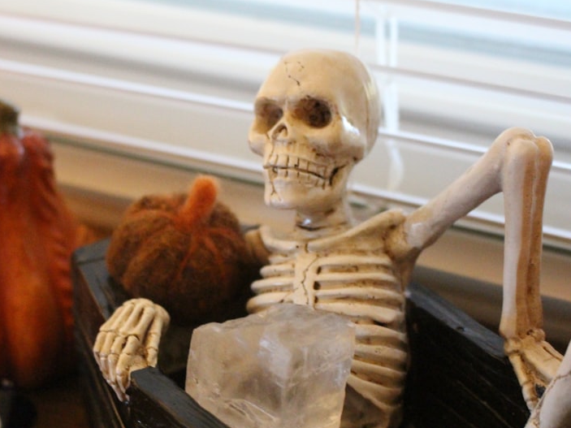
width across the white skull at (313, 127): 4.0 cm
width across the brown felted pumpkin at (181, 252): 4.7 cm
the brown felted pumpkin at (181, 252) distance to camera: 42.7 cm
